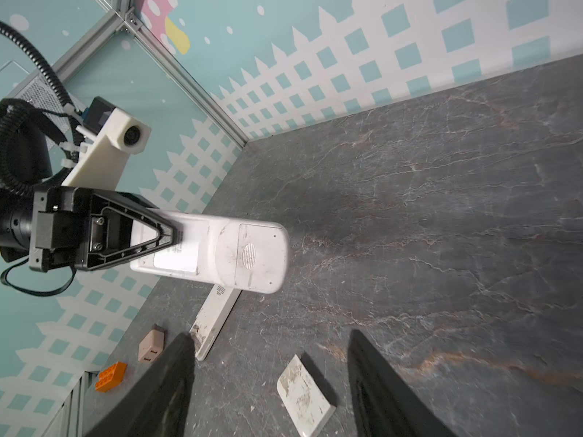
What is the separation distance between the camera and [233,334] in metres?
0.339

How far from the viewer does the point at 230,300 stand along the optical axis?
0.363 m

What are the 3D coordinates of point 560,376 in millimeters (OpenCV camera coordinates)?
(154, 85, 160)

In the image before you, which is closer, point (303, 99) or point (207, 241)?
point (207, 241)

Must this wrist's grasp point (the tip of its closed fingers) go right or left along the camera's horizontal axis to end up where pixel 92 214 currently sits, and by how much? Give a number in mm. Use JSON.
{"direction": "left", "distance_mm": 162}

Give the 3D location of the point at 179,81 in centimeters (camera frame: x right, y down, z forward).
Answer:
(-31.4, -35.9, 64.4)

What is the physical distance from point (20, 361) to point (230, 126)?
744mm

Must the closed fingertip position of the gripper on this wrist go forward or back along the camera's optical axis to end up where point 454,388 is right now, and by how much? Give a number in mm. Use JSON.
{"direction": "forward", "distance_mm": 87}

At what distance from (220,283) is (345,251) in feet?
0.502

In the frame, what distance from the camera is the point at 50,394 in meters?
0.549

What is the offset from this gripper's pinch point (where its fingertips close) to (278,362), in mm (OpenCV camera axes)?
(-6, 100, 178)

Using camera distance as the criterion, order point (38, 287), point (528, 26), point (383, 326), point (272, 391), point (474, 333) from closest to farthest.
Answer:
point (474, 333) < point (383, 326) < point (272, 391) < point (528, 26) < point (38, 287)

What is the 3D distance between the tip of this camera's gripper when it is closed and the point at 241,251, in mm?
117

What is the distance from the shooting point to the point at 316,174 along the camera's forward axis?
1.364 feet

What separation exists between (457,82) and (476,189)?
0.664ft

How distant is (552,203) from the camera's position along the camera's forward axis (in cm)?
20.4

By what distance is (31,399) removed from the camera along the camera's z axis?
1.732 feet

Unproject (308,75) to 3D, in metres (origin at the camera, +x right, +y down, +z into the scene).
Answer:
(0.030, -0.261, 0.472)

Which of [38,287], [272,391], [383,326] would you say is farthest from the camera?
[38,287]

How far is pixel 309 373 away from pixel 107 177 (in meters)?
0.269

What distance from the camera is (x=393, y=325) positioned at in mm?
225

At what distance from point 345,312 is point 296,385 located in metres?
0.079

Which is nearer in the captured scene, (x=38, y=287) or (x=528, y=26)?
(x=528, y=26)

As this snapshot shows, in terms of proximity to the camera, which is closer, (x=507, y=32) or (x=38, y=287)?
(x=507, y=32)

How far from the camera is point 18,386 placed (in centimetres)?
51.0

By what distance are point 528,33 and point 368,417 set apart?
1.318 feet

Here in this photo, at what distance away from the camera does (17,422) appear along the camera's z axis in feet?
1.694
